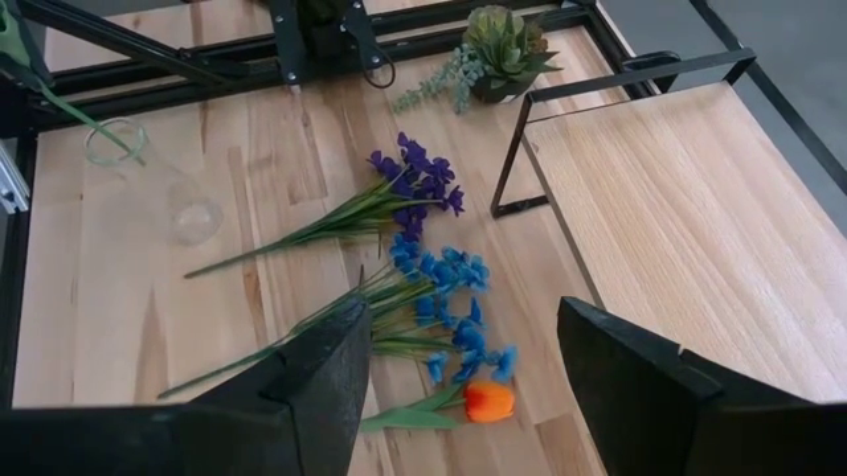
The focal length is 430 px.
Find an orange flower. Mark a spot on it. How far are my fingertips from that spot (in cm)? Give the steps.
Where the fingertips would meet: at (474, 311), depth ≈ 10.9 cm
Orange flower: at (490, 399), depth ≈ 36.9 cm
Ahead = object depth - fingertip depth = 36.9 - 10.9 = 26.0 cm
Right of the fingertips ≈ 3.9 cm
Down from the fingertips ≈ 12.1 cm
Straight-line distance = √(ahead² + right² + down²) = √(26.0² + 3.9² + 12.1²) = 28.9 cm
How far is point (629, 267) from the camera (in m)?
0.296
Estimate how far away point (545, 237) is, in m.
0.470
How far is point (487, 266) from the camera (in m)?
0.453
